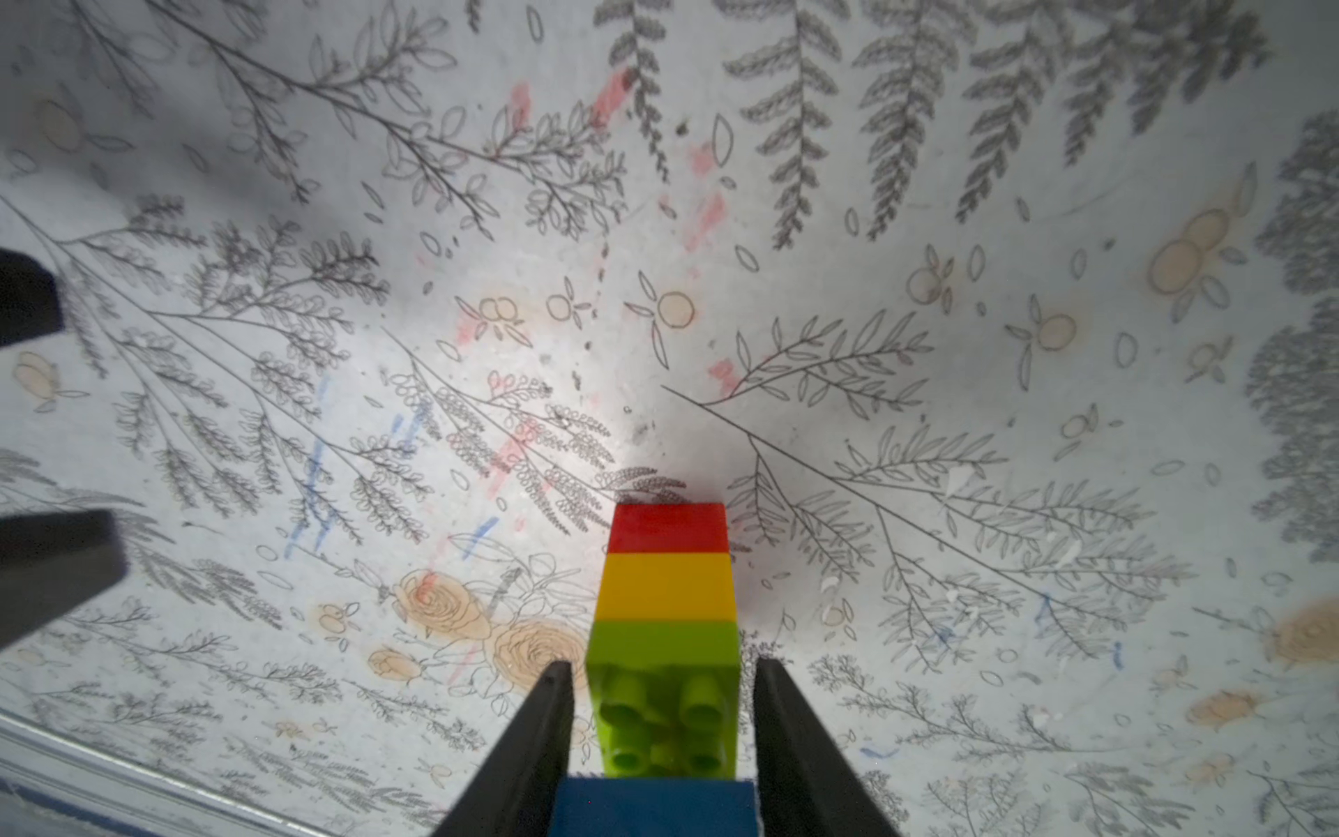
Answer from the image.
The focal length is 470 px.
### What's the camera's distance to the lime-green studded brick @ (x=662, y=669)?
Looks like 93 millimetres.

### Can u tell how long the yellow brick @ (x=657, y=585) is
Approximately 31 millimetres.

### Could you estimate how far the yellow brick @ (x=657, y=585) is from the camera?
It's roughly 110 millimetres from the lens.

